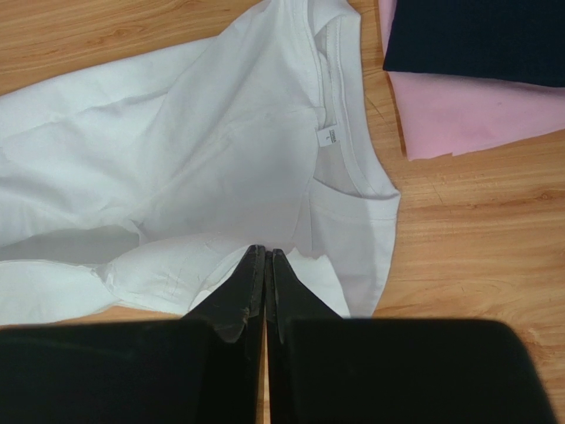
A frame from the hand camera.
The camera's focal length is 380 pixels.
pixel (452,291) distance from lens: 13.7 inches
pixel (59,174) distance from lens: 13.6 inches
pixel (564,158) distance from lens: 12.2 inches
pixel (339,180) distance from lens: 12.7 inches
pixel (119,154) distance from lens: 13.2 inches
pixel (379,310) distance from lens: 14.1 inches
